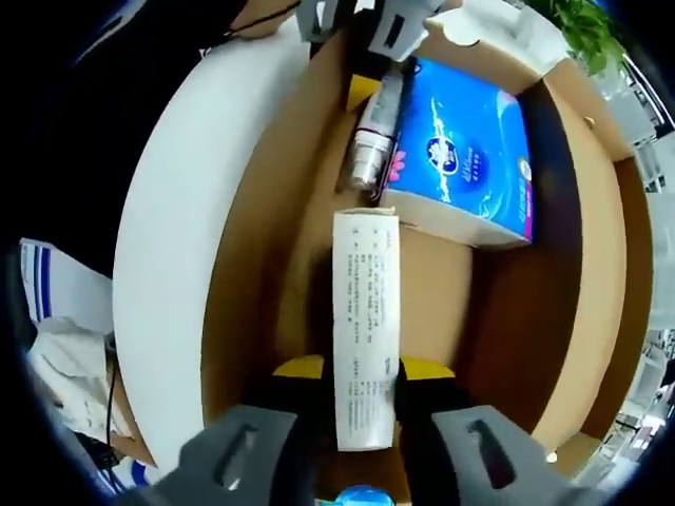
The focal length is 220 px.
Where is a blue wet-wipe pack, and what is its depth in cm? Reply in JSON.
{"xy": [458, 187], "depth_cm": 10.0}
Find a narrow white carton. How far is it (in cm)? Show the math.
Pixel: (366, 268)
Endpoints: (333, 329), (399, 329)
Apparent size = 399 − 333 = 66 px
True size ≈ 2.6 cm
Distance = focal length × true size / apparent size = 220 × 2.6 / 66 = 8.7 cm
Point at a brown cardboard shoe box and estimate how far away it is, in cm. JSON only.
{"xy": [538, 326], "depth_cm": 8.7}
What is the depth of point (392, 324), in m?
0.085
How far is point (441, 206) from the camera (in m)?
0.104
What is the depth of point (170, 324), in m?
0.144
